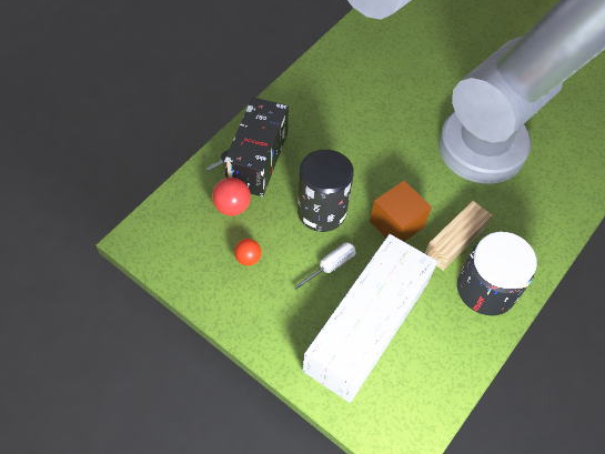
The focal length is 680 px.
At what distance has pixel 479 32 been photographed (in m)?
1.23

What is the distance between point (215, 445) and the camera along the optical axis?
1532 mm

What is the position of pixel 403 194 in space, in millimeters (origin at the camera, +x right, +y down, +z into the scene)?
(143, -46, 980)

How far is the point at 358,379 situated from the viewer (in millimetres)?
825

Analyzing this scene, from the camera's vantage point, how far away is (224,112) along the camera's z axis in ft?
6.65

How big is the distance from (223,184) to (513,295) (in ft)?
1.39

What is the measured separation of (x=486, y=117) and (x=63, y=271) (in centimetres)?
120.1

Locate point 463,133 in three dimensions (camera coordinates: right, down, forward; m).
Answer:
(0.244, -0.142, 1.055)

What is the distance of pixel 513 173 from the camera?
3.469ft

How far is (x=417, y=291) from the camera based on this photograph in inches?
34.99

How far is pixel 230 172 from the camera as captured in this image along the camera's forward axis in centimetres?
100.5

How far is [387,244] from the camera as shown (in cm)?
92.2

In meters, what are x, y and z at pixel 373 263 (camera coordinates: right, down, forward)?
(0.093, 0.048, 0.906)

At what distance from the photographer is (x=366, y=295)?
2.893 feet

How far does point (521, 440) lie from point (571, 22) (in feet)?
3.52
